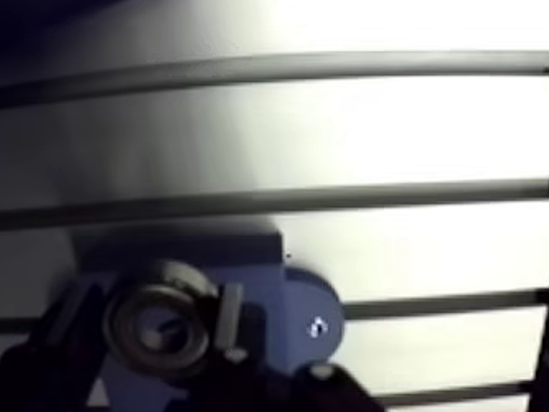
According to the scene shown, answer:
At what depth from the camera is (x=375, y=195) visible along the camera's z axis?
0.239 m

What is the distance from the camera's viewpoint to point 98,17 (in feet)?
0.677

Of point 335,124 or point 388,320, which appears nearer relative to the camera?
point 335,124

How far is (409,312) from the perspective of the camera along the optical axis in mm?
257

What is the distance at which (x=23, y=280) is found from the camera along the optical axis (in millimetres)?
246

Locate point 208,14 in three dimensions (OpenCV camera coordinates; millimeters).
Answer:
(-22, -65, 207)

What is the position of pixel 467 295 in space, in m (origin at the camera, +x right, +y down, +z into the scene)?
(0.081, 0.037, 0.257)

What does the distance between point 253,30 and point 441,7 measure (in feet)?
0.214

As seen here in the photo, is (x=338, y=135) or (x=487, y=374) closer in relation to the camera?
(x=338, y=135)

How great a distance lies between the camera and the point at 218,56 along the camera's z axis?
21.3 cm

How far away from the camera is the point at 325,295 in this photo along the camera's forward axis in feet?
0.775

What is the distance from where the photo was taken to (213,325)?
0.153 metres

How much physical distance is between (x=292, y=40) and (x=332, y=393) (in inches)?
5.14

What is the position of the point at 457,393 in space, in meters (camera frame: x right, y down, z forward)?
(0.085, 0.086, 0.275)

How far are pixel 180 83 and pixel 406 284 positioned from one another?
117 mm

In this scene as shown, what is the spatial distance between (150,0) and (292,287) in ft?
0.376

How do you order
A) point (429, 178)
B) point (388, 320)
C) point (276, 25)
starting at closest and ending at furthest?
point (276, 25), point (429, 178), point (388, 320)

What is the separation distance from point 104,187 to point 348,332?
0.374ft

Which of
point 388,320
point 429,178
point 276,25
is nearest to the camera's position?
point 276,25

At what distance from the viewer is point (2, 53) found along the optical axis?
20.8cm

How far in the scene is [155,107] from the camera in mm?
220

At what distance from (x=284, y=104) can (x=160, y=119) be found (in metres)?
0.044

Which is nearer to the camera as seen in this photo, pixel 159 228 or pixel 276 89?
pixel 276 89
